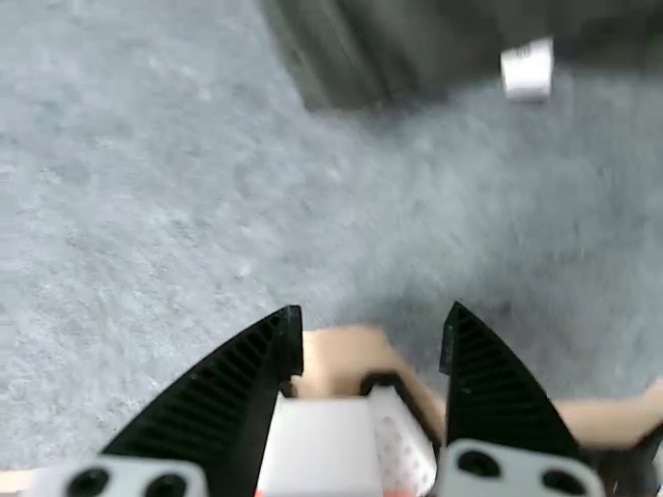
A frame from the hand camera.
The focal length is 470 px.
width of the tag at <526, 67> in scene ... 18 millimeters
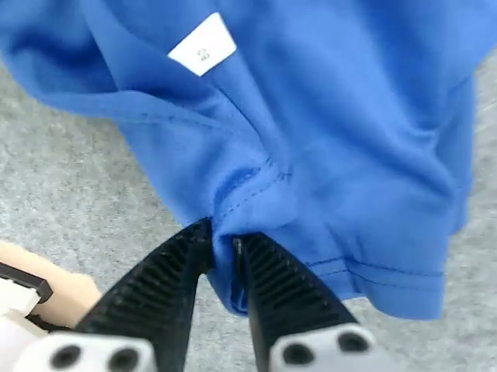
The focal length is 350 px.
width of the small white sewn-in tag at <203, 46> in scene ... 14 millimeters
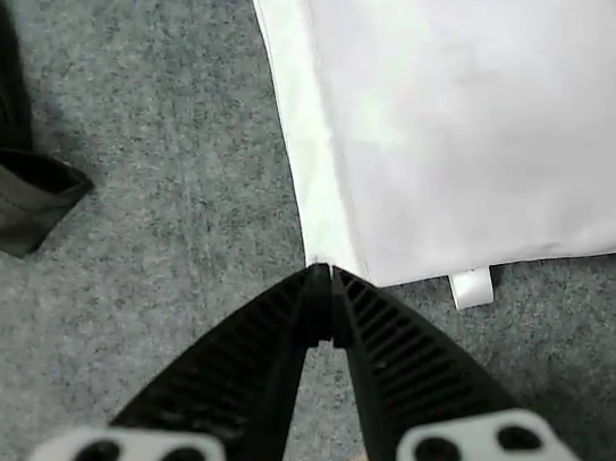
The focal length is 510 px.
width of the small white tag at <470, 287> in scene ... 15 millimeters
